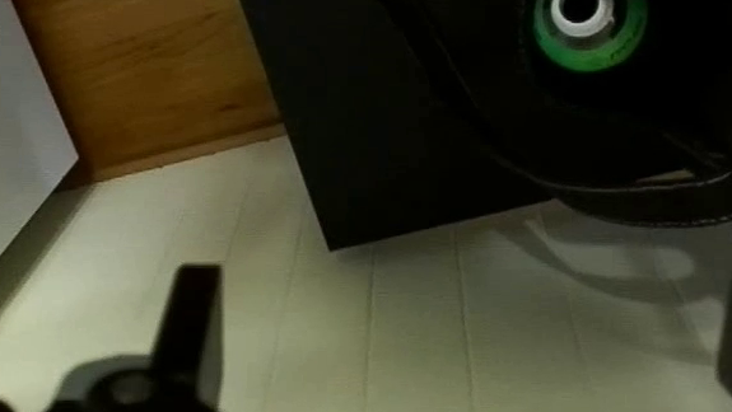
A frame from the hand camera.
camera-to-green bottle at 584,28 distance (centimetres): 51.5
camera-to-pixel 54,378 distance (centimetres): 88.1
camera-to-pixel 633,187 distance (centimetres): 57.7
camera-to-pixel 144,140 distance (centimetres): 134.5
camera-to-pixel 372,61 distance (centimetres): 80.6
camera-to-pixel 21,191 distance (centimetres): 111.5
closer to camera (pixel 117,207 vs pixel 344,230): pixel 344,230
